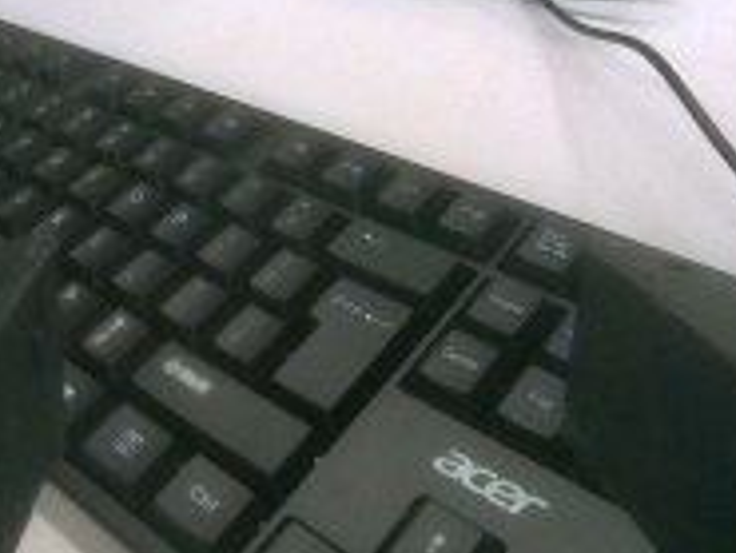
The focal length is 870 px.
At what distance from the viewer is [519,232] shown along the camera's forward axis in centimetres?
22.1

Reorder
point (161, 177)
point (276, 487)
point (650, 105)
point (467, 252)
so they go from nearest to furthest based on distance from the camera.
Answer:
point (276, 487)
point (467, 252)
point (161, 177)
point (650, 105)

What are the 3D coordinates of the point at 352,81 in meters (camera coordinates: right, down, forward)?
(-0.006, -0.071, 0.314)

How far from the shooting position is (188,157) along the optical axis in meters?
0.256

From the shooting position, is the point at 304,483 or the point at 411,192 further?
the point at 411,192

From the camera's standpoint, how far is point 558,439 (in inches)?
7.12

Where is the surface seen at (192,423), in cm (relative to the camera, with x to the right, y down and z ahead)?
(-3.9, 3.3, 19.1)

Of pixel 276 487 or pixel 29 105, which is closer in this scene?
pixel 276 487

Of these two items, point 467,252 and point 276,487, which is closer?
point 276,487

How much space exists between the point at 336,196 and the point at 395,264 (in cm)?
3.4

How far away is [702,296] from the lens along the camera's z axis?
0.080 metres

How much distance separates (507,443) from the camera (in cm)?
18.5

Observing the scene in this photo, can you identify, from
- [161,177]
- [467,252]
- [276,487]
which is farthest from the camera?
[161,177]

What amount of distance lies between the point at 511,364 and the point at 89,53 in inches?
7.94

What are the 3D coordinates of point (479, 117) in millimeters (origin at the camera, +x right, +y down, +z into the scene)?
(35, -52, 290)

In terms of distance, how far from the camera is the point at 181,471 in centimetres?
18.2

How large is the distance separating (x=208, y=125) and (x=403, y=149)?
0.063 metres

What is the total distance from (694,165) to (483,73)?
0.080 metres

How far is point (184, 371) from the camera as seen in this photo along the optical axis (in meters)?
0.200

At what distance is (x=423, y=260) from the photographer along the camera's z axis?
0.216m

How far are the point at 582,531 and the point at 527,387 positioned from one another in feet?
0.103

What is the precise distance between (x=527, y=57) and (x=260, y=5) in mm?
120

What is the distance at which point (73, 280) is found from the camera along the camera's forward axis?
232 mm
